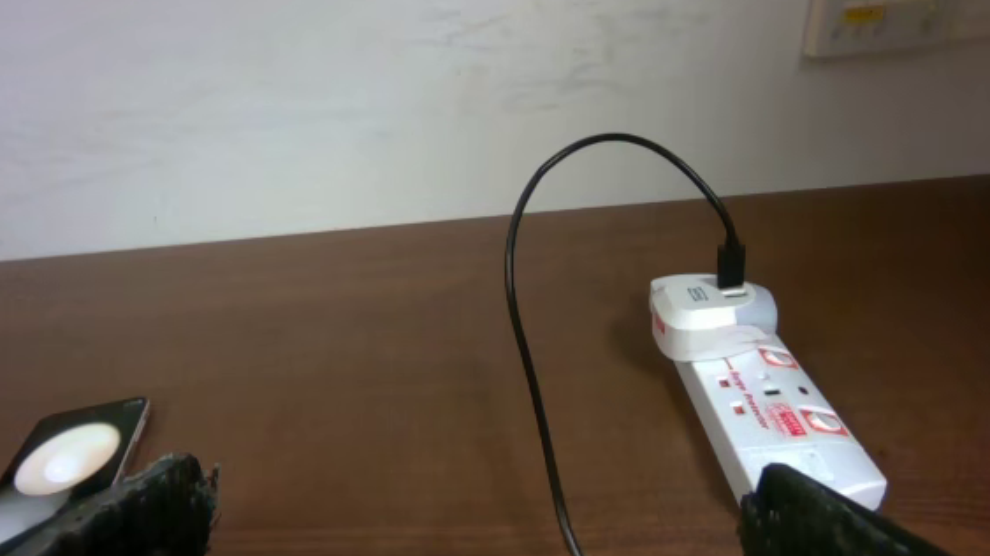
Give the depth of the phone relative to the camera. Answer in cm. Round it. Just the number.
34

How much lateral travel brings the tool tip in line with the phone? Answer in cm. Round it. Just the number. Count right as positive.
-25

